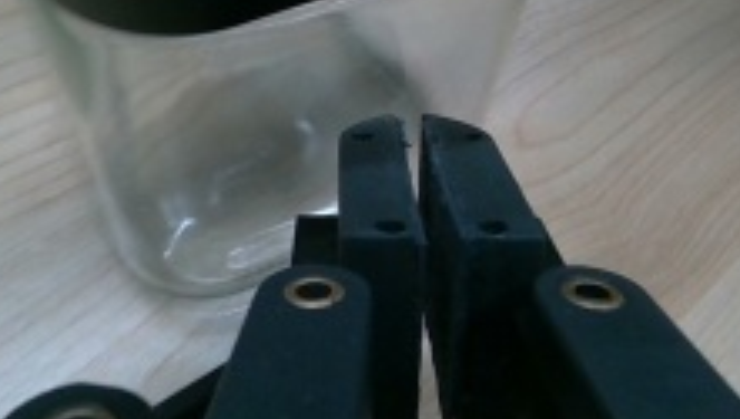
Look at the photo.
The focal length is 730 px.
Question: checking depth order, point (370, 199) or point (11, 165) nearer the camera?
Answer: point (370, 199)

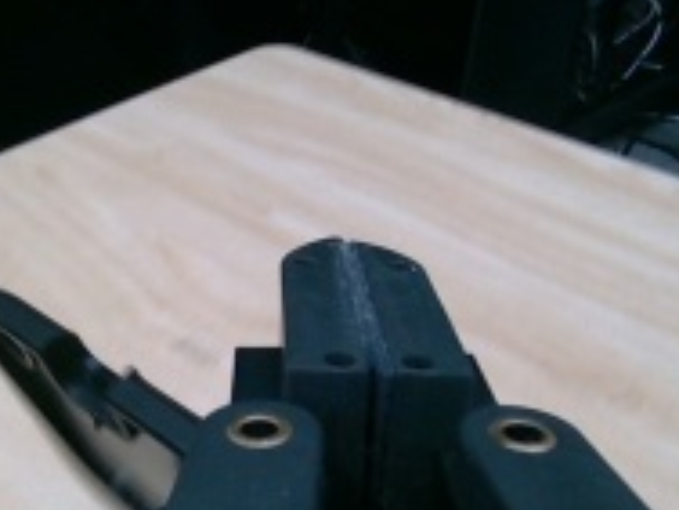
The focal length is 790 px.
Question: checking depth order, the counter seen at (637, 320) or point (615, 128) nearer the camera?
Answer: counter seen at (637, 320)

